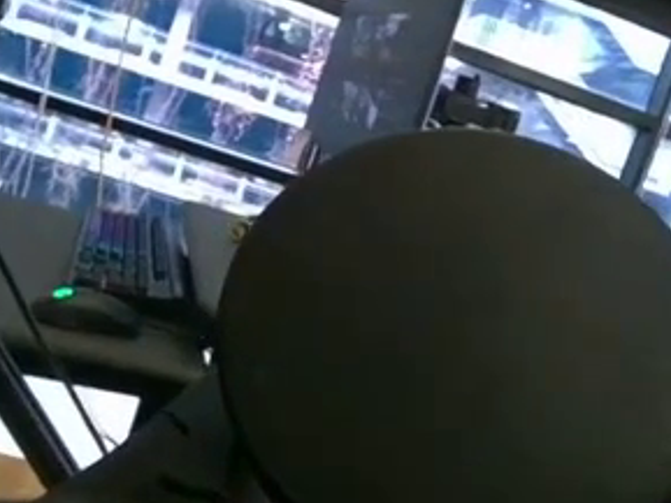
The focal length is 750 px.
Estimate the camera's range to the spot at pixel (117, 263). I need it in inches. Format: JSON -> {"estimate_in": 42.8}
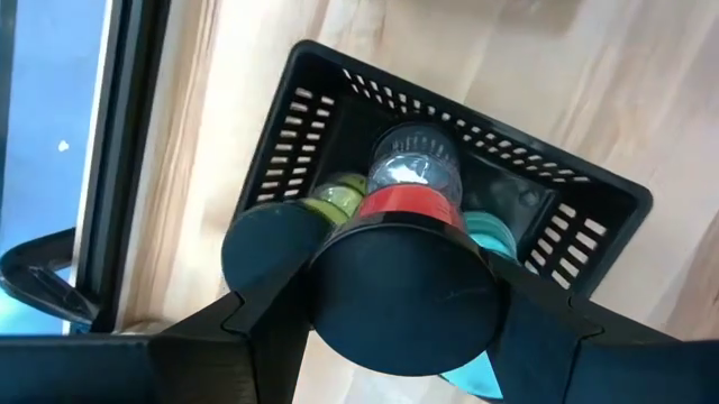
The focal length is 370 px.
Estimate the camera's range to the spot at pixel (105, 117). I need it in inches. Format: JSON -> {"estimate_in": 8.6}
